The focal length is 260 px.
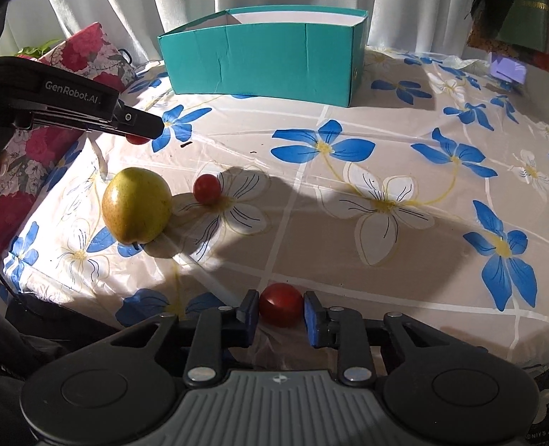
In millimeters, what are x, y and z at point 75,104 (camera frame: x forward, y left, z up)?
(88, 93, 57)

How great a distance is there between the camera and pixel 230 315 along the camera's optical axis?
99 mm

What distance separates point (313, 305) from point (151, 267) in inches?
5.66

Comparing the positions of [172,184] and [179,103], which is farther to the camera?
[179,103]

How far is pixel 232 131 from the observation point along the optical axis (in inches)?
11.52

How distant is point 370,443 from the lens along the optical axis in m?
0.03

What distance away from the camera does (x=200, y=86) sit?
1.169 ft

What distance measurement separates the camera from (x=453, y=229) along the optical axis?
0.622ft

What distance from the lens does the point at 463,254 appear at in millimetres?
175

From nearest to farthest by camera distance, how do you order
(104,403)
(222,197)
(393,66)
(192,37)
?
(104,403) < (222,197) < (192,37) < (393,66)

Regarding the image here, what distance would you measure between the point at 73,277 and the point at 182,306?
0.425 ft

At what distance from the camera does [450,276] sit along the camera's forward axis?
166 mm

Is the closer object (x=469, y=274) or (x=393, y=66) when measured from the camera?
(x=469, y=274)

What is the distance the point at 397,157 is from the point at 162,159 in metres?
0.26

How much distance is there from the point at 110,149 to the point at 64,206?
0.10 metres

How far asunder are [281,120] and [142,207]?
193 millimetres

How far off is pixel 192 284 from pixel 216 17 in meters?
0.50

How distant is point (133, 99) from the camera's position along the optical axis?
41.0 cm

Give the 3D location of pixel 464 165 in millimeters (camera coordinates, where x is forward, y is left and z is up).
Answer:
(234, -209, 66)

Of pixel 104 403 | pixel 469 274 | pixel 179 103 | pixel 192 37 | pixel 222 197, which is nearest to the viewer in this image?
pixel 104 403

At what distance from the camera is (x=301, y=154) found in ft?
0.84

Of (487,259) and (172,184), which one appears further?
(172,184)

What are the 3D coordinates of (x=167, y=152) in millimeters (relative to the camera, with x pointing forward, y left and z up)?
(284, 124, 83)
